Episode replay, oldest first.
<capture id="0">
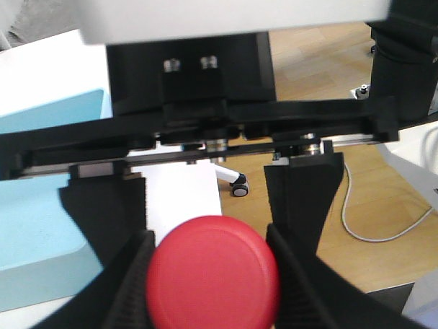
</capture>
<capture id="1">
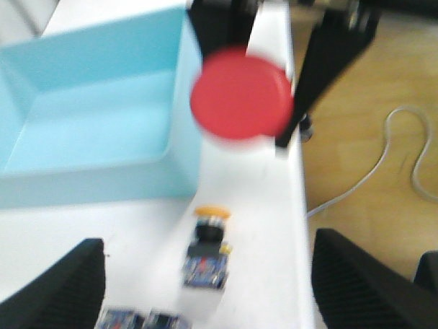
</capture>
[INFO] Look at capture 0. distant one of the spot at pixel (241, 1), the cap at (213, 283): the cap at (213, 283)
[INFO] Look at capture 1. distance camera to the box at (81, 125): 51cm
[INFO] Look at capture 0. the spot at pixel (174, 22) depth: 7cm
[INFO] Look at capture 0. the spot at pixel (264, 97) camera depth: 14cm
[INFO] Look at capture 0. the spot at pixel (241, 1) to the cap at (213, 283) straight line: 6cm
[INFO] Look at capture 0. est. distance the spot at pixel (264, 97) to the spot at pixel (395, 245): 113cm
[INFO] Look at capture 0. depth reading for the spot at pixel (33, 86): 69cm
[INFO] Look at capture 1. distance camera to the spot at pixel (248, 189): 39cm
